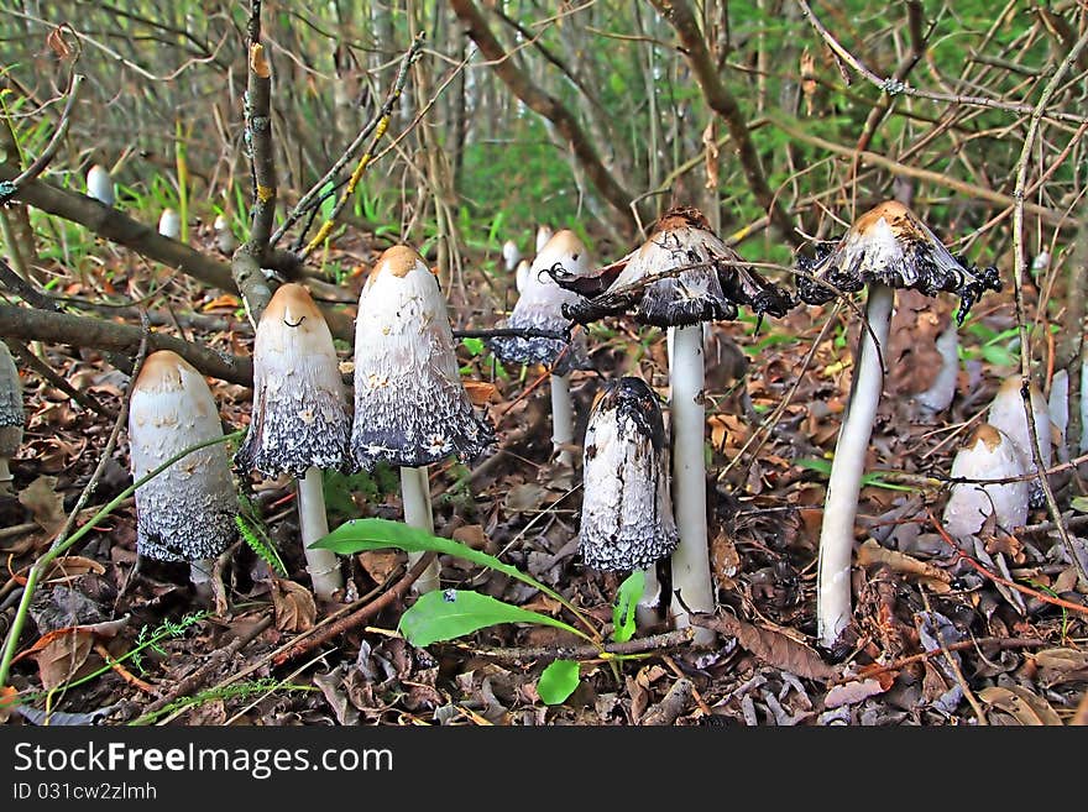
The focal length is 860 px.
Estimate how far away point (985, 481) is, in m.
0.463
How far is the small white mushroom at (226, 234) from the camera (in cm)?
73.2
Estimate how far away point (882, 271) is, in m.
0.369
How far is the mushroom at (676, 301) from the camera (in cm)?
37.8
